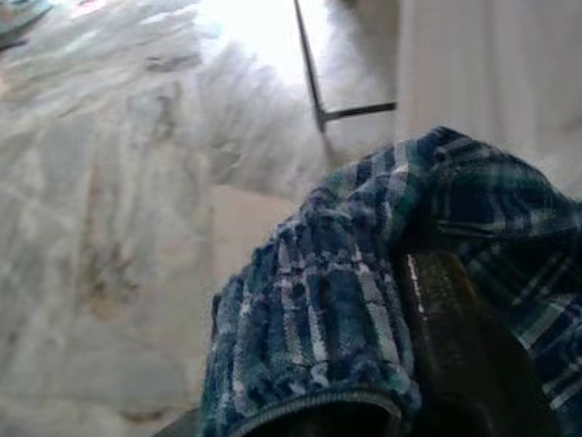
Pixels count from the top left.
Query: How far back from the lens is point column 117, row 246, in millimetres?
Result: About 1171 millimetres
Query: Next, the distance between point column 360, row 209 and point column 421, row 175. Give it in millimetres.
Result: About 21 millimetres
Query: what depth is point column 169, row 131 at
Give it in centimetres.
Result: About 136.6 centimetres
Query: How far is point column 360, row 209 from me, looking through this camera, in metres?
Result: About 0.081 metres
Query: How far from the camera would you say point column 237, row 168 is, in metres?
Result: About 1.223 metres
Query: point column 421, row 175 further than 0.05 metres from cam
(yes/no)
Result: Yes
